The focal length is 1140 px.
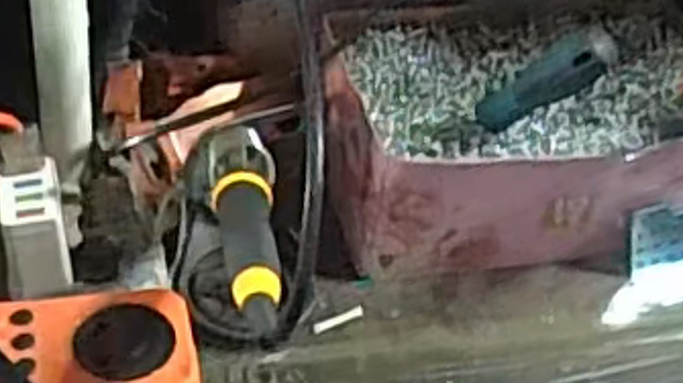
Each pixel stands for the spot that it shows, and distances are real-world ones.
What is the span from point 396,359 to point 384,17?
8.12 inches

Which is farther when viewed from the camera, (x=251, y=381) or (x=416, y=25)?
(x=416, y=25)

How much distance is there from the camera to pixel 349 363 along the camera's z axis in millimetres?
560

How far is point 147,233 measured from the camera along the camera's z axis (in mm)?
565

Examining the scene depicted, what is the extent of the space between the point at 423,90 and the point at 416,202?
0.284ft

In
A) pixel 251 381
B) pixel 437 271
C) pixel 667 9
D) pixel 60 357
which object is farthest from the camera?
pixel 667 9

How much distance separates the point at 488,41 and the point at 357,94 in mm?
116

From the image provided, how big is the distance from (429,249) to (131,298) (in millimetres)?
175

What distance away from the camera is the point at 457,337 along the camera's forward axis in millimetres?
589

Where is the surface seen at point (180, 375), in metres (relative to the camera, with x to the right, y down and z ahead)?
(-0.065, 0.074, 0.458)

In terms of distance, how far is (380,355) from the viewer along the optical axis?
566mm

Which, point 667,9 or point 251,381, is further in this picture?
point 667,9

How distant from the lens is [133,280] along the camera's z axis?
547 mm

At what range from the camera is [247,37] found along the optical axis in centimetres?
66.5

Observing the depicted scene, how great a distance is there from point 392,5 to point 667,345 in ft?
0.794

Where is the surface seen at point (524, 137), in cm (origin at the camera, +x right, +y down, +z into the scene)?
(9.7, -2.9, 61.3)

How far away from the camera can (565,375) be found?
57.9 cm

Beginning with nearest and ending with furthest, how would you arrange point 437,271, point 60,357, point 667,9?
point 60,357
point 437,271
point 667,9

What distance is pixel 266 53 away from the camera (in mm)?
664

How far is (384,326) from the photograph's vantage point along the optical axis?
59.1 centimetres

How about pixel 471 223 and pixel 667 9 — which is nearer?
pixel 471 223

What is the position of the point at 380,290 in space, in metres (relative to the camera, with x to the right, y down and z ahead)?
(0.020, 0.052, 0.604)

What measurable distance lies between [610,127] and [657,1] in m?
0.116
